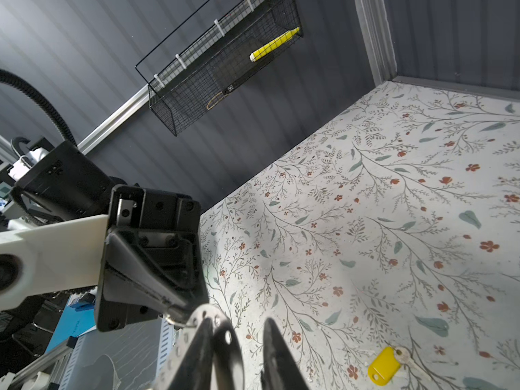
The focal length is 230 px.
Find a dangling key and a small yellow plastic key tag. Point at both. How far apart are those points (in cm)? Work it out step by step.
Dangling key: pixel (402, 355), depth ≈ 28.2 cm
Small yellow plastic key tag: pixel (384, 366), depth ≈ 28.5 cm
Difference across the image ≈ 2.5 cm
Depth difference = 28.5 − 28.2 = 0.3 cm
Straight-line distance = √(difference across the image² + depth difference²) = √(2.5² + 0.3²) = 2.5 cm
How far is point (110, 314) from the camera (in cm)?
16.7
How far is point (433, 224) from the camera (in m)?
0.359
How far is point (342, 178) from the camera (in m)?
0.530
